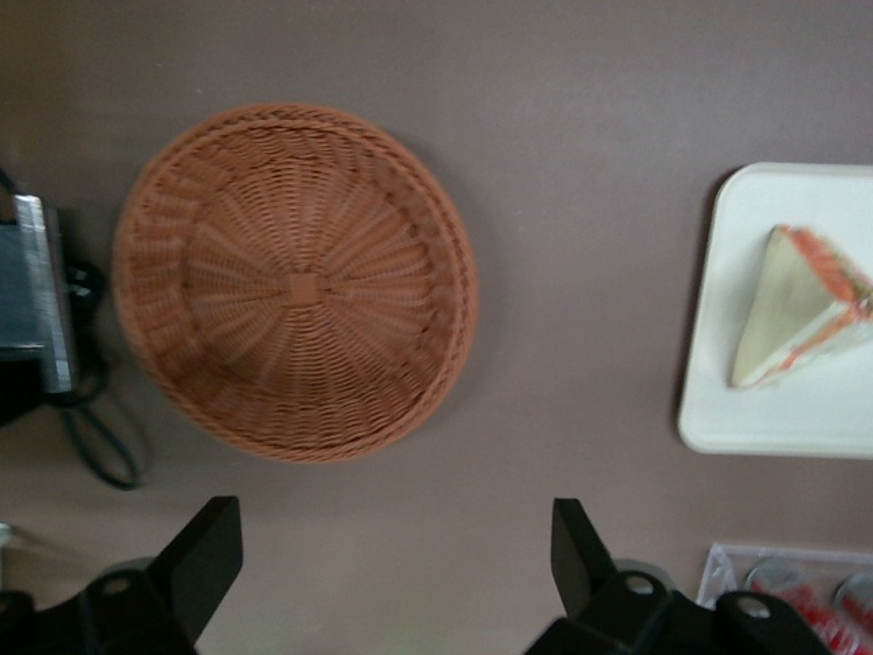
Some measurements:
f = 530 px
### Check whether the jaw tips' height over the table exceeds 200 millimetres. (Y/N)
Y

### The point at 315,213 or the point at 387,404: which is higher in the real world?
point at 387,404

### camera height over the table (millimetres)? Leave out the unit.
474

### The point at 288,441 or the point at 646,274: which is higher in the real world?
point at 288,441

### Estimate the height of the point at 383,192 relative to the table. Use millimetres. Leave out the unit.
16

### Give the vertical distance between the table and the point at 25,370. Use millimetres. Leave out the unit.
38

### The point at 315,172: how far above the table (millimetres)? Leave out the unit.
15

